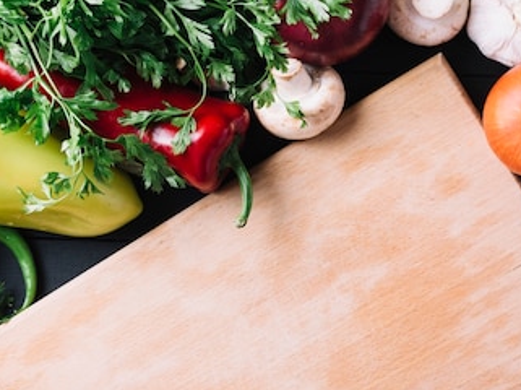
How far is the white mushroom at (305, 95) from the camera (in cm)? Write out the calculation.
Edges: (254, 107), (343, 107)
Actual size: about 5.1 cm
Size in pixels = 343 - 254 = 89 px
Focal length: about 1400 px
Distance from the camera = focal length * actual size / size in pixels = 1400 * 5.1 / 89 = 80.2 cm
